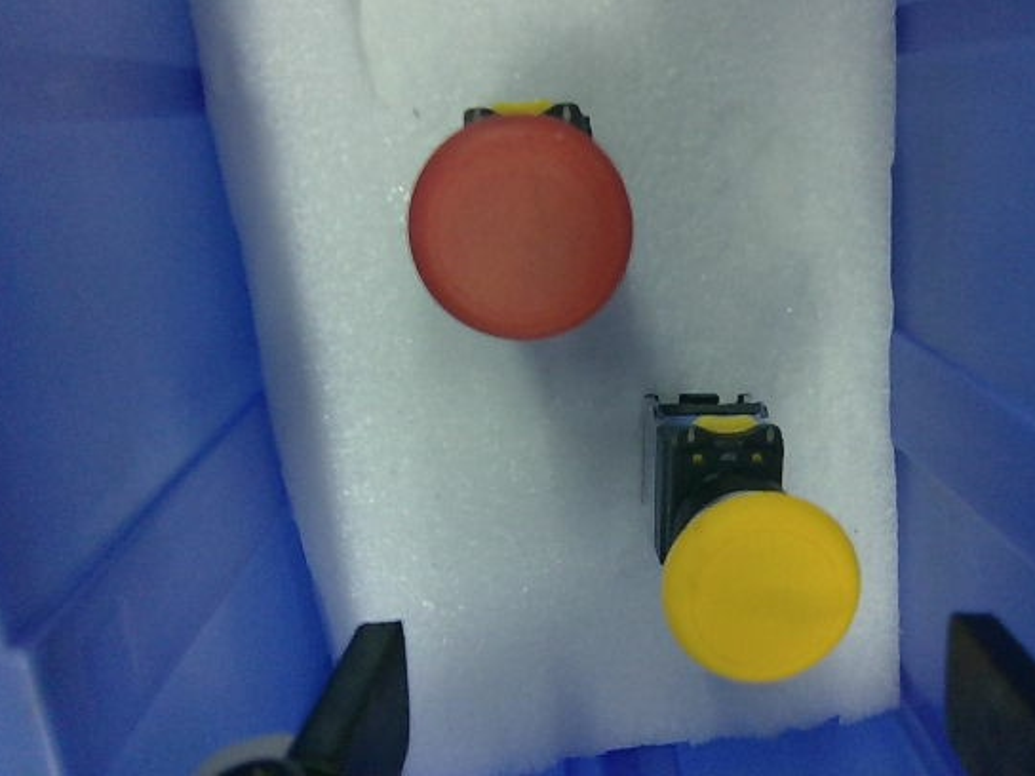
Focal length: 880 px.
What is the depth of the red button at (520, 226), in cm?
14.7
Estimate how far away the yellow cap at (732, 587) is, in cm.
16.6
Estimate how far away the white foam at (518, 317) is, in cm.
22.8
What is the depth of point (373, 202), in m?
0.219
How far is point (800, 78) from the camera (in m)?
0.220
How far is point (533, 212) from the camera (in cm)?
14.5
